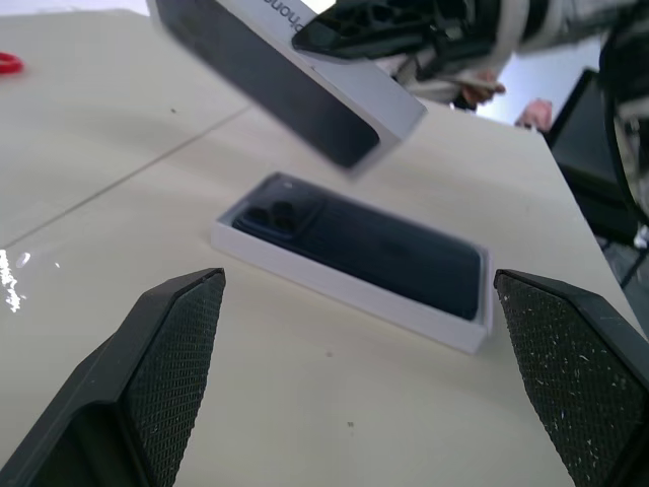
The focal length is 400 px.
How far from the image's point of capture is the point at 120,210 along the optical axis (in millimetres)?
258

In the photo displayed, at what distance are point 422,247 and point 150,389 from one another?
22.9 centimetres

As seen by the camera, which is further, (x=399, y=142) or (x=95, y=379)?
(x=399, y=142)

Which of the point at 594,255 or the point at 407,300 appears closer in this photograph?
the point at 407,300

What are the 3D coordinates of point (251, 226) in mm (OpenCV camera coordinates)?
(-45, -12, 248)

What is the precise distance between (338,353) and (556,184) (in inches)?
16.44

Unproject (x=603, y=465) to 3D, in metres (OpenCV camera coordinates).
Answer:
(0.045, 0.035, 0.063)

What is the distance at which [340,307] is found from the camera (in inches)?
9.05

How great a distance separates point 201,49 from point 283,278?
13.5 centimetres

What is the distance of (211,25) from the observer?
198 mm

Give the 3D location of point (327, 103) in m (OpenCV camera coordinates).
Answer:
(0.001, -0.074, 0.208)

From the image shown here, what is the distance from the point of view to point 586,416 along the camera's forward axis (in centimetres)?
6.8

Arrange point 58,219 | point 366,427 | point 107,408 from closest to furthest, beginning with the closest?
point 107,408 → point 366,427 → point 58,219

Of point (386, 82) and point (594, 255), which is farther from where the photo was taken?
point (594, 255)

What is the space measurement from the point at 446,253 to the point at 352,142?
0.341 ft

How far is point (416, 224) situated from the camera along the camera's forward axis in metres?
0.292

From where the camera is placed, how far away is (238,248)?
244 mm

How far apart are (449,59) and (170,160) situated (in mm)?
222

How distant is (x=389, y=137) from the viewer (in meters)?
0.209

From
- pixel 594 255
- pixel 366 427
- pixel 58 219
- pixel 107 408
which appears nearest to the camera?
pixel 107 408

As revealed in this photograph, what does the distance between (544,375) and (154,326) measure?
0.249 feet

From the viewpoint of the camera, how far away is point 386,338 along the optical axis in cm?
22.0

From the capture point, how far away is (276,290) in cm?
23.1
